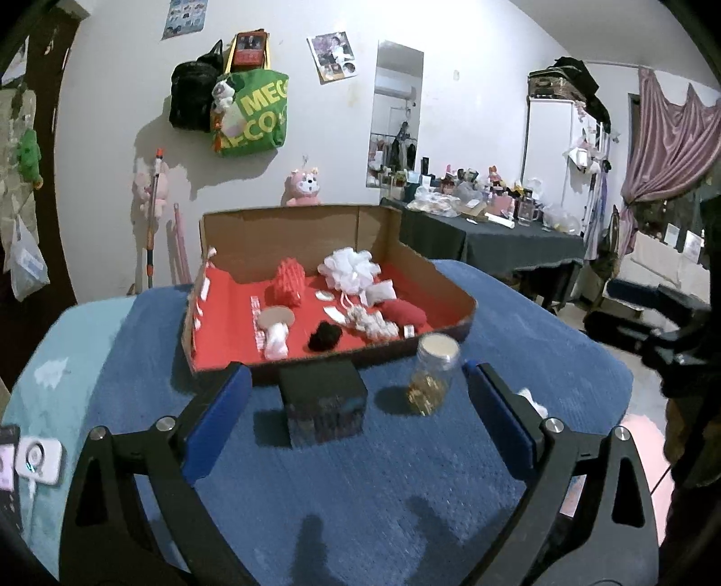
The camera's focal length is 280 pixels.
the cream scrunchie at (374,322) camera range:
14 inches.
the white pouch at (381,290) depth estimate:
18 inches.
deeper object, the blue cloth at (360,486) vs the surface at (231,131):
The surface at (231,131).
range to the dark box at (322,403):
8 inches.
